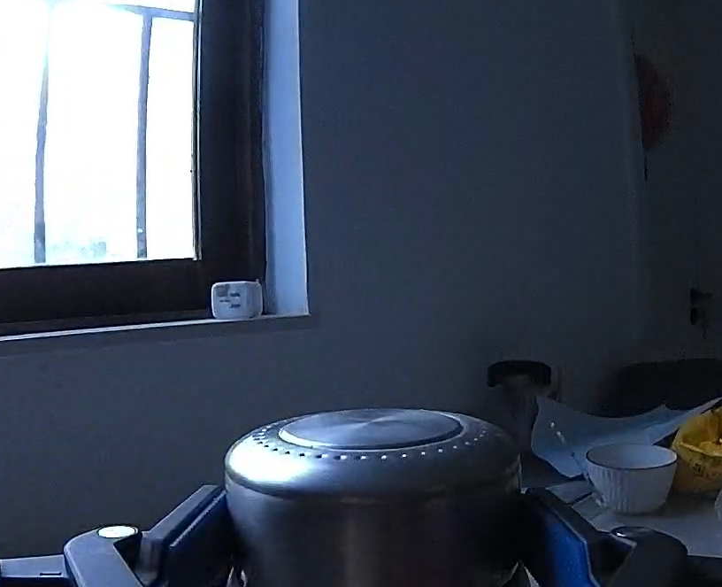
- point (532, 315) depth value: 110.8 cm
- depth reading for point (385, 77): 94.1 cm
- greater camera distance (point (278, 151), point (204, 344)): point (278, 151)
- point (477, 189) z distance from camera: 104.0 cm
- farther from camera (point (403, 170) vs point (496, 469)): point (403, 170)
